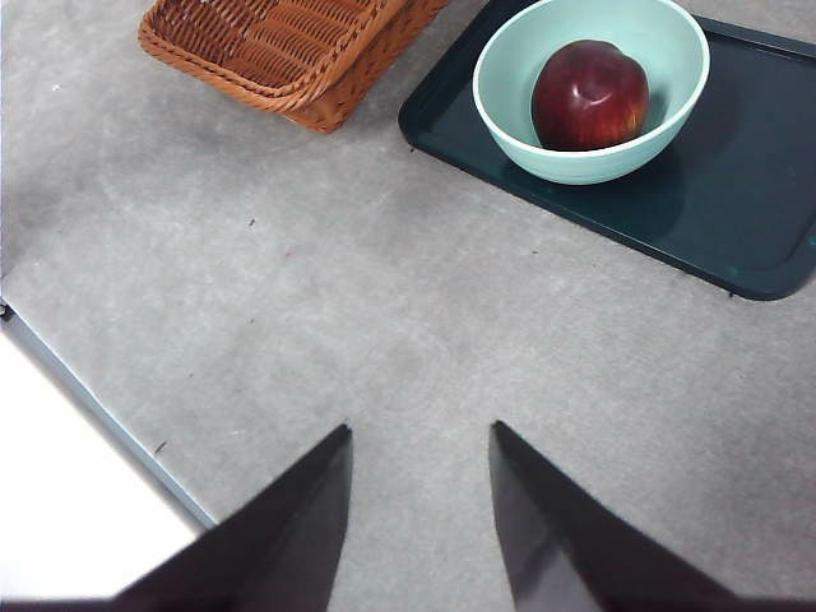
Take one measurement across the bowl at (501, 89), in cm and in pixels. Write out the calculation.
Physical span ≈ 11.4 cm
Edges: (473, 92), (701, 92)
Span in the image = 701 − 473 = 228 px
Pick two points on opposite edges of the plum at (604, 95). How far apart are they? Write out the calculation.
Physical span ≈ 6.1 cm
Edges: (532, 95), (648, 95)
Span in the image = 648 − 532 = 116 px
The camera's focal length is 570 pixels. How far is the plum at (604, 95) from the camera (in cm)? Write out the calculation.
Depth = focal length × physical span ÷ span in the image = 570 × 6.1 ÷ 116 = 30.0 cm
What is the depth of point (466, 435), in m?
0.298
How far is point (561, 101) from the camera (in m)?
0.308
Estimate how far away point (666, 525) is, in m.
0.257
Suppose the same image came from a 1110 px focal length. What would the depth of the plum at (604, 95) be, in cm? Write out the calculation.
Depth = focal length × physical span ÷ span in the image = 1110 × 6.1 ÷ 116 = 58.4 cm
